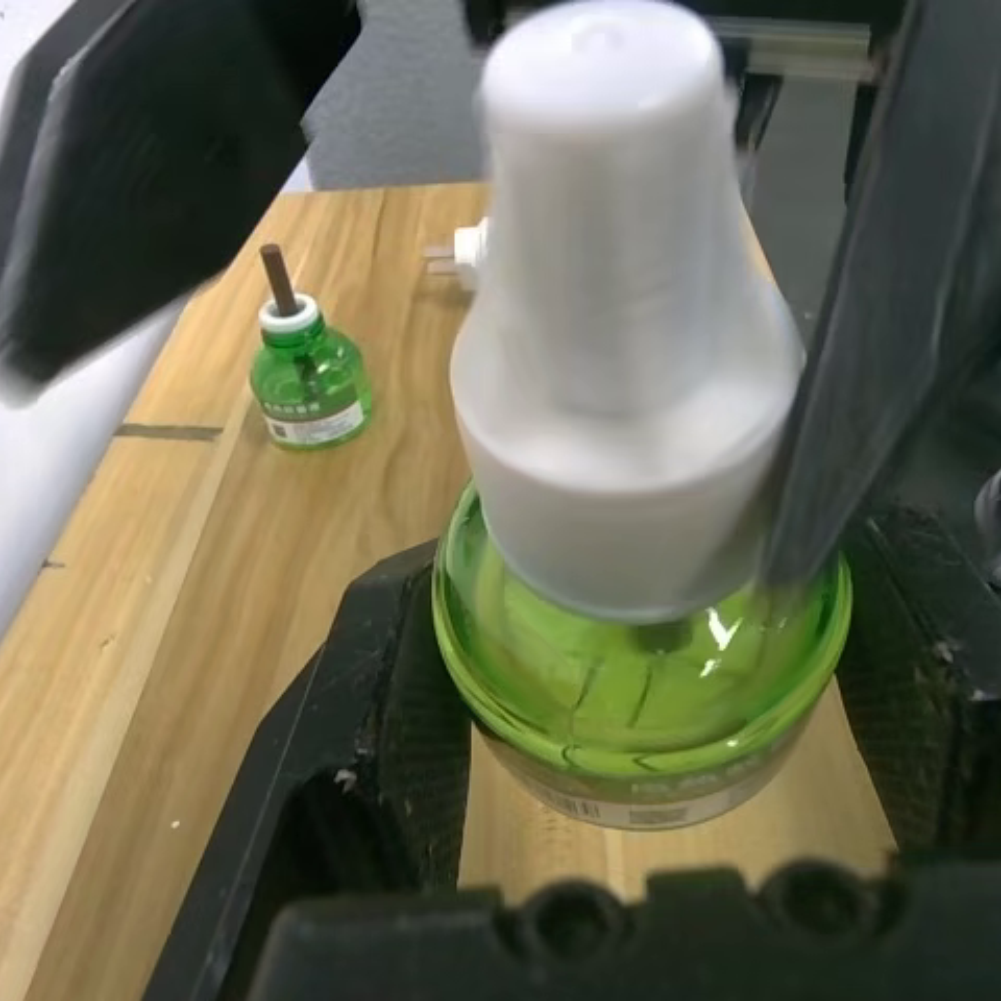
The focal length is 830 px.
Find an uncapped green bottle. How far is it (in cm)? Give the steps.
Location: (305, 374)
Edges: (259, 346), (355, 346)
Size in the image = 355 - 259 = 96 px
Real size: about 3.7 cm
Distance from the camera = focal length * real size / size in the image = 830 * 3.7 / 96 = 32.0 cm
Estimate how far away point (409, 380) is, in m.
0.377
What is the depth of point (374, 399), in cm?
36.9
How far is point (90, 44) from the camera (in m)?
0.071
